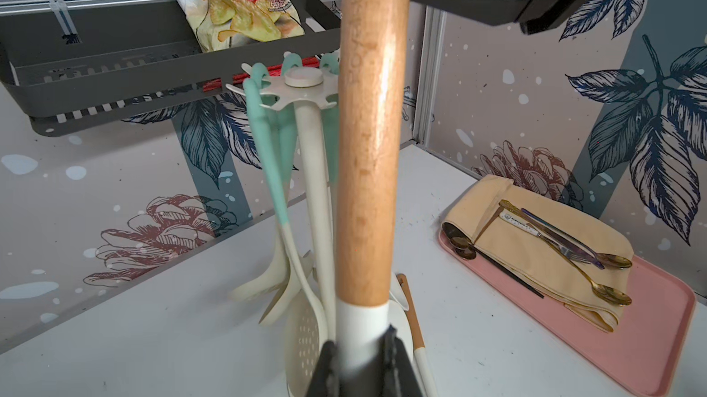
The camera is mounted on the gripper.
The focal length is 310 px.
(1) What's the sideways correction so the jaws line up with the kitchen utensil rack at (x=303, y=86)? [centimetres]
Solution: 3.7 left
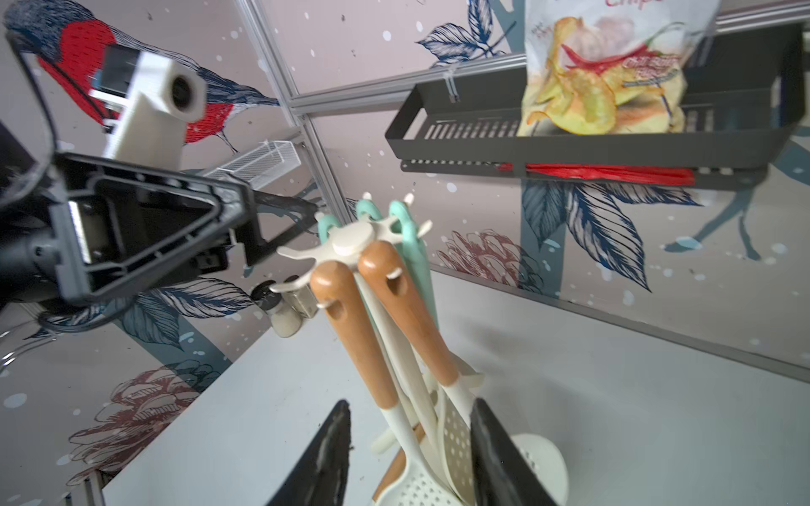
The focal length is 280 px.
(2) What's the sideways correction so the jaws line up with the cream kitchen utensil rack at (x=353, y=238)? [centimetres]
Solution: 3.3 left
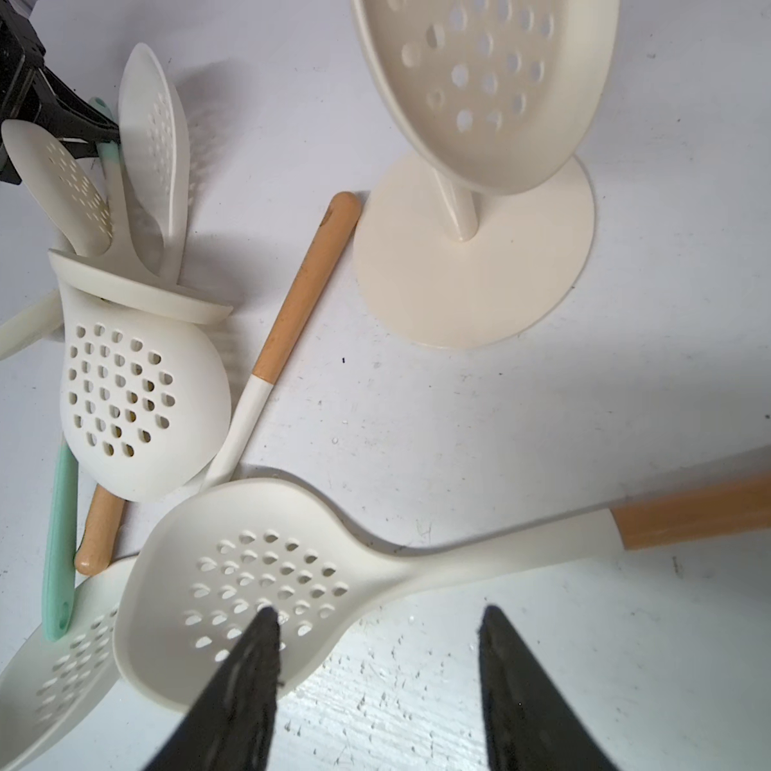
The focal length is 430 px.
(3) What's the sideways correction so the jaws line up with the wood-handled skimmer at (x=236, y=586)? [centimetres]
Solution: 7.2 left
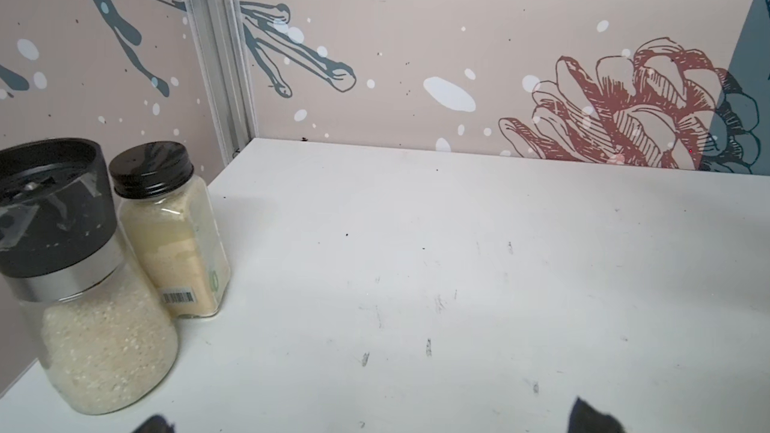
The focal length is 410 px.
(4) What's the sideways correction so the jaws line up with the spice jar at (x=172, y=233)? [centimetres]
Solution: 11.7 left
